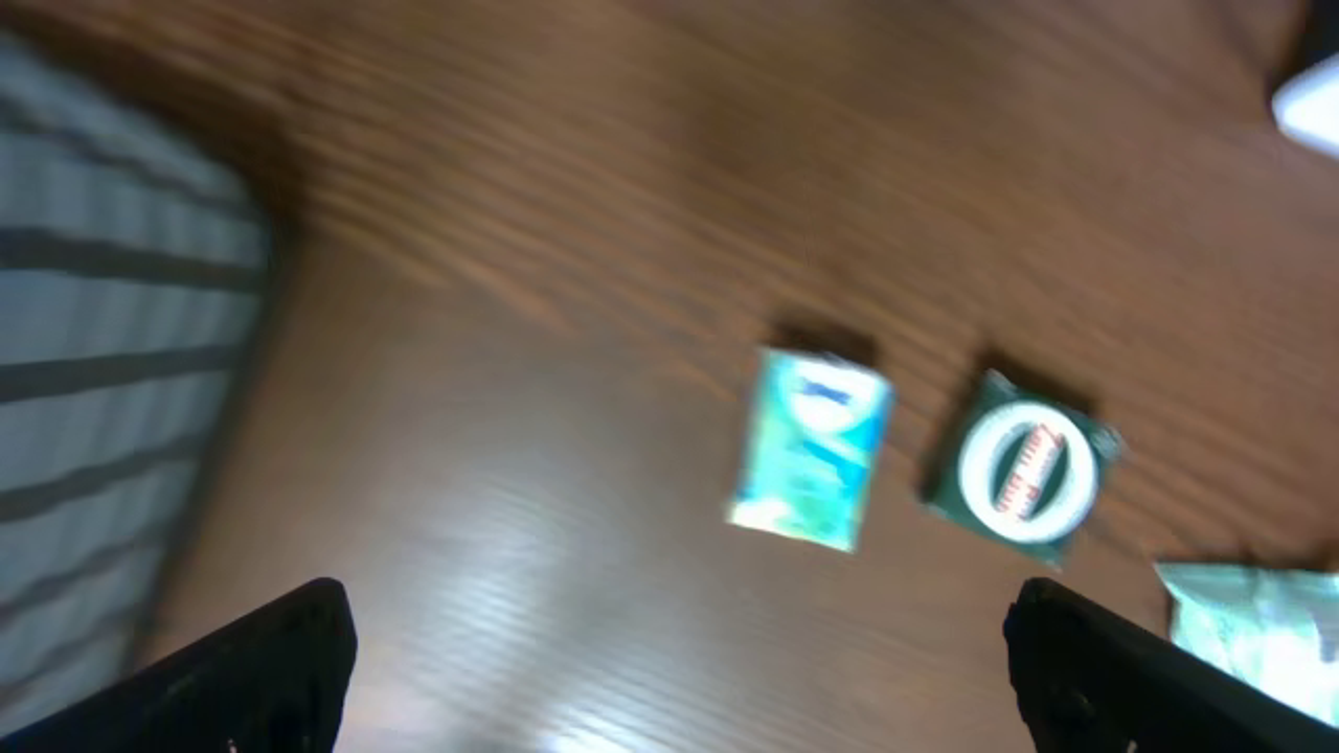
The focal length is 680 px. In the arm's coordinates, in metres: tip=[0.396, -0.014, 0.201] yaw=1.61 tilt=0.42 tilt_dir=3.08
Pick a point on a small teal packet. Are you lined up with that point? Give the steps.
Small teal packet: at (812, 444)
Going straight down, the gripper lands at: (652, 435)
Error right in the picture ≈ 0.065 m
Error up in the picture ≈ 0.000 m
Picture right, in the arm's axes = (cos(yaw), sin(yaw)) = (cos(1.61), sin(1.61)) = (-0.039, 0.999)
Picture up, in the arm's axes = (-sin(yaw), cos(yaw)) = (-0.999, -0.039)
Move = error right · picture right + error up · picture up = 0.065 · (-0.039, 0.999) + 0.000 · (-0.999, -0.039) = (-0.003, 0.065) m
Target = tip + move = (0.396, -0.014) + (-0.003, 0.065) = (0.393, 0.051) m
Distance to move = √((-0.003)² + 0.065²) = 0.065 m
Lined up (within 0.02 m)? 0.065 ≥ 0.02, so no
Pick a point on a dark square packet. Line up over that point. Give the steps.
Dark square packet: at (1024, 465)
Going straight down, the gripper lands at: (652, 435)
Error right in the picture ≈ 0.156 m
Error up in the picture ≈ -0.009 m
Picture right, in the arm's axes = (cos(yaw), sin(yaw)) = (cos(1.61), sin(1.61)) = (-0.039, 0.999)
Picture up, in the arm's axes = (-sin(yaw), cos(yaw)) = (-0.999, -0.039)
Move = error right · picture right + error up · picture up = 0.156 · (-0.039, 0.999) + (-0.009) · (-0.999, -0.039) = (0.003, 0.156) m
Target = tip + move = (0.396, -0.014) + (0.003, 0.156) = (0.399, 0.142) m
Distance to move = √(0.003² + 0.156²) = 0.156 m
Already lined up (within 0.02 m)? 0.156 ≥ 0.02, so no
